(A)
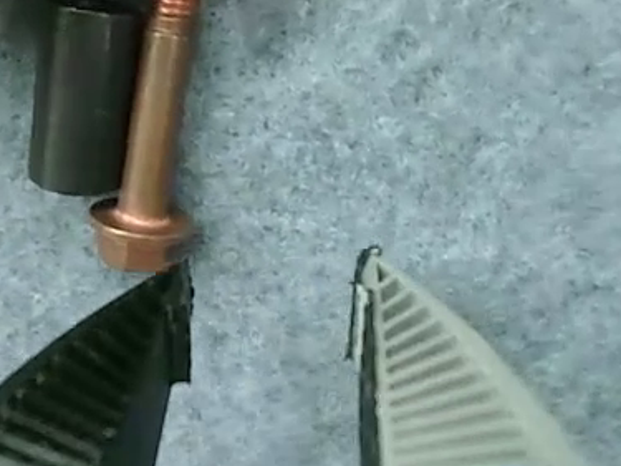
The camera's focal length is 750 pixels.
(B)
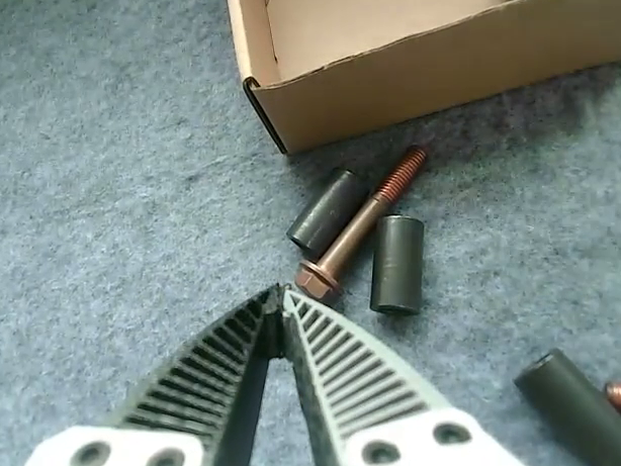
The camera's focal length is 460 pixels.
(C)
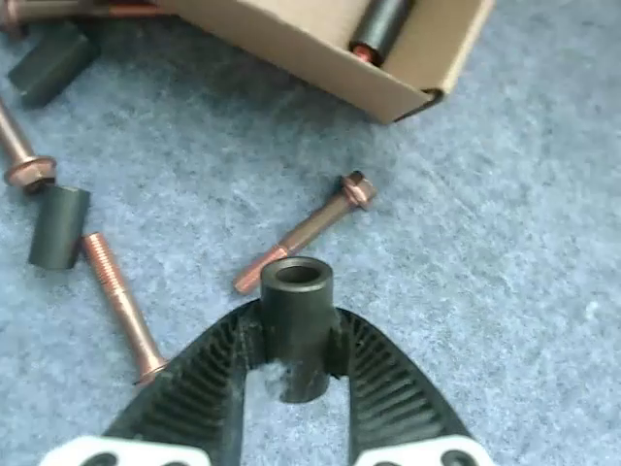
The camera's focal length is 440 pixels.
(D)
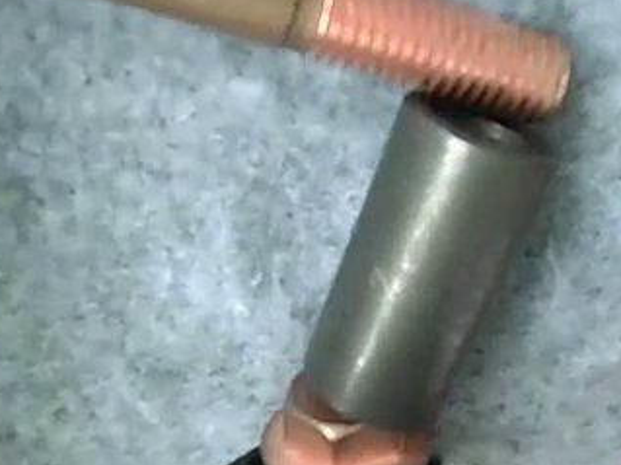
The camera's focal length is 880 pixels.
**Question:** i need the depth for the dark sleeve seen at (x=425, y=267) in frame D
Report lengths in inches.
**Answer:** about 3.5 in

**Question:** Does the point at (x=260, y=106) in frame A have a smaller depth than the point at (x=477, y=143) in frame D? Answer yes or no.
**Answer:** no

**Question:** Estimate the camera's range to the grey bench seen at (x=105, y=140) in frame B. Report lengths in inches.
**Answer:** about 9.4 in

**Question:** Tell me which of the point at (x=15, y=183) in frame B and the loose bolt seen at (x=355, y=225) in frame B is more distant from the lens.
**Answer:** the point at (x=15, y=183) in frame B

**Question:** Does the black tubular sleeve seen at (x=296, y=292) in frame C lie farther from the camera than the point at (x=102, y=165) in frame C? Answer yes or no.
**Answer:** no

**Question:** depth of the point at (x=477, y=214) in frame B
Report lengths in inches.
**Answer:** about 6.9 in

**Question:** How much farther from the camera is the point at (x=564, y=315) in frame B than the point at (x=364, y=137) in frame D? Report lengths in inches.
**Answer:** 2.2 in

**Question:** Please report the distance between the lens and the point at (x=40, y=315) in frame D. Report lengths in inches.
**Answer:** about 4.2 in

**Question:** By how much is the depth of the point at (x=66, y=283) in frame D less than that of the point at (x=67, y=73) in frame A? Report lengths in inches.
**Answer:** 0.8 in

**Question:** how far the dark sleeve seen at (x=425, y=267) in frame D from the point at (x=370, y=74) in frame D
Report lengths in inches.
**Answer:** about 0.9 in

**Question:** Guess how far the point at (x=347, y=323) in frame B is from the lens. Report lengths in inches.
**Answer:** about 4.3 in

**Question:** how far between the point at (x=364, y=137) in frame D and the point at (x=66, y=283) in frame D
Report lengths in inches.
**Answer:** about 1.5 in

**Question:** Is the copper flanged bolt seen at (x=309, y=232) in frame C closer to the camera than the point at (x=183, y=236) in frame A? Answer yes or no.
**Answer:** no

